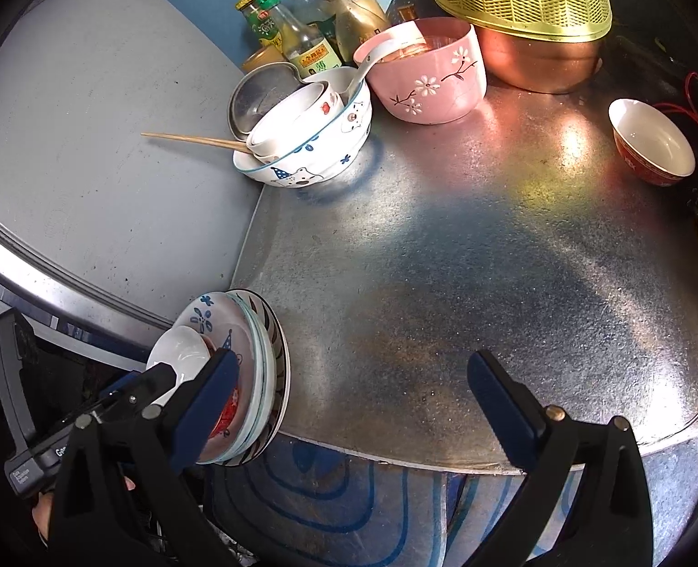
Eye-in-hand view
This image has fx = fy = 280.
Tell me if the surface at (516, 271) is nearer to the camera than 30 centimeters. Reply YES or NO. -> YES.
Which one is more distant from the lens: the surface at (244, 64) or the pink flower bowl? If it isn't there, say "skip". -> The surface at (244, 64).
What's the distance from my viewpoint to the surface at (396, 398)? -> 20.6 centimeters.
